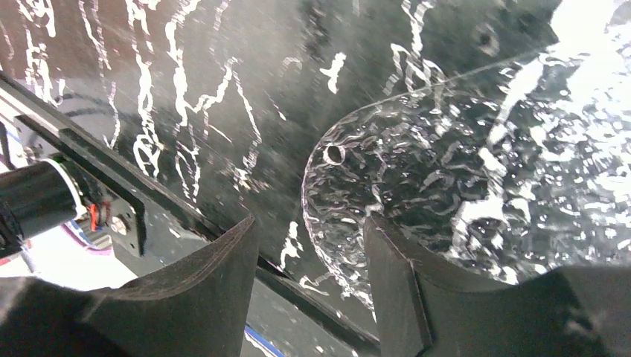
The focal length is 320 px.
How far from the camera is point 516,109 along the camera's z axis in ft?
0.350

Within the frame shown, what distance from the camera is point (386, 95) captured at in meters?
0.127

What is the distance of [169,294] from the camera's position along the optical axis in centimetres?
6.3

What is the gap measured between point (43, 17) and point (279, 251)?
24.5 centimetres

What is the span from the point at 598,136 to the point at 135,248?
344 millimetres

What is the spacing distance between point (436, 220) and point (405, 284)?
2.39 inches

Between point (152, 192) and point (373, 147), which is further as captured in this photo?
point (152, 192)

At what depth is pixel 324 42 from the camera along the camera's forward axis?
0.432 ft

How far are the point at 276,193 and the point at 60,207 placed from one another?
23.7 cm

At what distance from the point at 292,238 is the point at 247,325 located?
0.406 ft

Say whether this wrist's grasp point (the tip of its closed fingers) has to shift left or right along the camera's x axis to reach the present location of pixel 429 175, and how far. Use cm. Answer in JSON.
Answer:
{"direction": "right", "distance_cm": 5.4}

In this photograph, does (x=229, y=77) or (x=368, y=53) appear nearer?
(x=368, y=53)

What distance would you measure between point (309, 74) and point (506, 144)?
82 millimetres

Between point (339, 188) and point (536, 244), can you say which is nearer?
point (536, 244)

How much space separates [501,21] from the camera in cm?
9.9

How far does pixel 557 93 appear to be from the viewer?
9.9 cm

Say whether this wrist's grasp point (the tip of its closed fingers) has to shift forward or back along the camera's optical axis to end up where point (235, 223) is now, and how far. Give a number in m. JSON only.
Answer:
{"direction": "forward", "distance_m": 0.065}

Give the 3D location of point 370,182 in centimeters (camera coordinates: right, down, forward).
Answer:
(2.5, 0.0, 14.7)

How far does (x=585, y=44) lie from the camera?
0.091 m

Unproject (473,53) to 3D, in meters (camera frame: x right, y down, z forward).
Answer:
(0.052, -0.043, 0.106)

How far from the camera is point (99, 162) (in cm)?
28.8

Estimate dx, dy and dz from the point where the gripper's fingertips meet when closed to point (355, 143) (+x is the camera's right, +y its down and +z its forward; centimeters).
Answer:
(2.5, -3.4, -0.6)

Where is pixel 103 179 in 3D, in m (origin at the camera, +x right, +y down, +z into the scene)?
(-0.191, -0.002, 0.288)

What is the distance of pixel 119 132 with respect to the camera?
246 mm

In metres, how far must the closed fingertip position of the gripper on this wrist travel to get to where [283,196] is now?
0.034

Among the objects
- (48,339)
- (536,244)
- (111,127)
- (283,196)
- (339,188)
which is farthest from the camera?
(111,127)

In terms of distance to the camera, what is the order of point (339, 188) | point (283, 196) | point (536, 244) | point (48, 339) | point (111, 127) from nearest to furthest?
point (48, 339) → point (536, 244) → point (339, 188) → point (283, 196) → point (111, 127)
